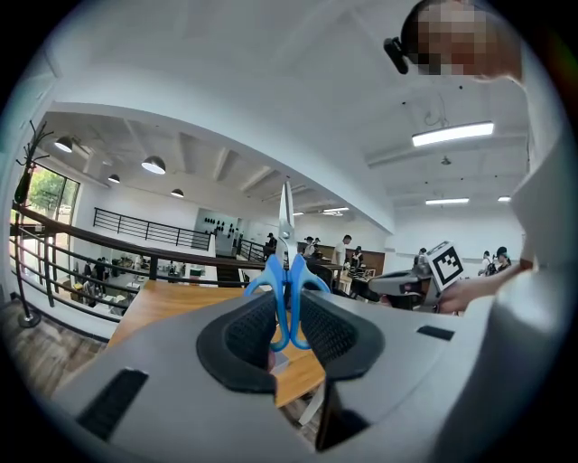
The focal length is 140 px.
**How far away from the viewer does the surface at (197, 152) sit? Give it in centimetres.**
Around 378.9 cm.

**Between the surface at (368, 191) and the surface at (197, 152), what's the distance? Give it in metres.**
Around 5.436 m.

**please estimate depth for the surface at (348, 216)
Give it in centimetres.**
Around 624.1 cm.

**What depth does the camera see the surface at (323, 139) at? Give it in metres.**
Around 2.126 m.

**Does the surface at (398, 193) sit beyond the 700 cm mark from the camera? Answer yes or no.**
No.

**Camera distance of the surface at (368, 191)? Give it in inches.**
Around 123.6 in.

